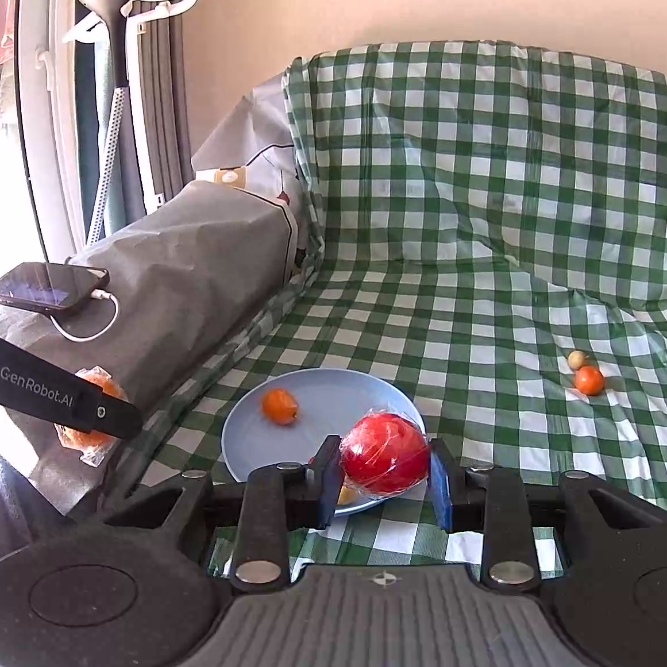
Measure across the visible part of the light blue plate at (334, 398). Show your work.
Physical size ≈ 18.9 cm
Edge pixels: (221, 438), (399, 391)
Size in the image = √((399 − 221)² + (438 − 391)²) = 184 px
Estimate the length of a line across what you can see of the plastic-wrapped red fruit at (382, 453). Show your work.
Physical size ≈ 2.5 cm
Edge pixels: (347, 476), (420, 431)
Size in the image = √((420 − 347)² + (476 − 431)²) = 86 px
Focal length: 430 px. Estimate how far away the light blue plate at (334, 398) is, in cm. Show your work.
Distance from the camera = focal length × physical size ÷ size in the image = 430 × 18.9 ÷ 184 = 44.2 cm
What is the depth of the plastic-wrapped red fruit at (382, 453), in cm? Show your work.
Distance from the camera = focal length × physical size ÷ size in the image = 430 × 2.5 ÷ 86 = 12.5 cm
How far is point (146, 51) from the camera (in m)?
0.621
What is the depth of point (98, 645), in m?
0.036
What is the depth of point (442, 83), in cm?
61.4
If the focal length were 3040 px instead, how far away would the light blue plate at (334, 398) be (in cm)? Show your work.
Distance from the camera = focal length × physical size ÷ size in the image = 3040 × 18.9 ÷ 184 = 312.3 cm
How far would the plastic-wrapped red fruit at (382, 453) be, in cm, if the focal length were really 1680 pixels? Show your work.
Distance from the camera = focal length × physical size ÷ size in the image = 1680 × 2.5 ÷ 86 = 48.8 cm
